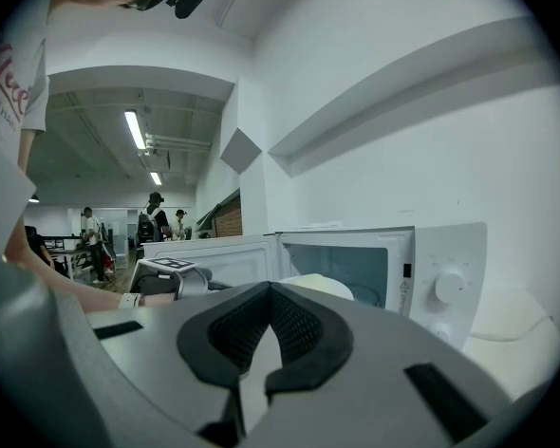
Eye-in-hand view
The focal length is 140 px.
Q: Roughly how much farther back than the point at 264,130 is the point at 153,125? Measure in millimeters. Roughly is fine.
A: 1161 mm.
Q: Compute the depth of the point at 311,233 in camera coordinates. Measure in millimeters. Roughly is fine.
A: 331 mm.
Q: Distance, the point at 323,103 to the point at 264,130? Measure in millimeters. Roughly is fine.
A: 462 mm.
